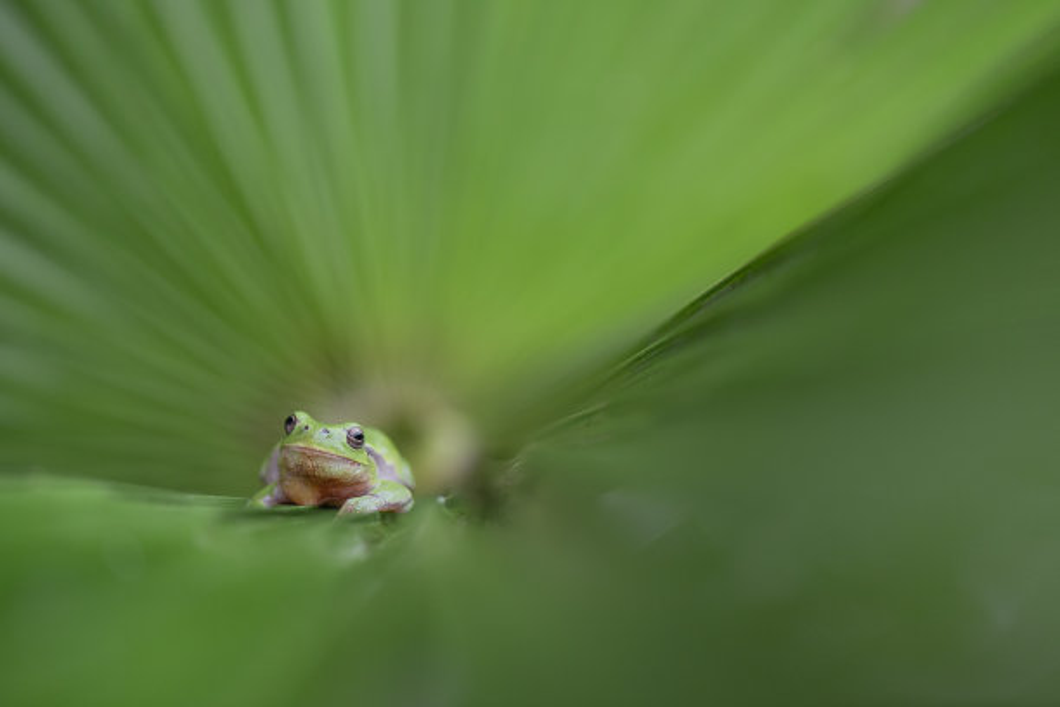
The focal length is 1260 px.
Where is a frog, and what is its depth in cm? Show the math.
Location: (335, 470)
Edge pixels: (265, 461), (414, 480)
Span in the image = sqrt((414 - 265)**2 + (480 - 461)**2) = 150 px
Actual span ~ 2.1 cm
Distance from the camera = focal length * actual span / span in the image = 1260 * 2.1 / 150 = 17.6 cm
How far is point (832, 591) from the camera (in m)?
0.089
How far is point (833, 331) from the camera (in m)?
0.100
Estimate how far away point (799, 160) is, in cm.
14.0
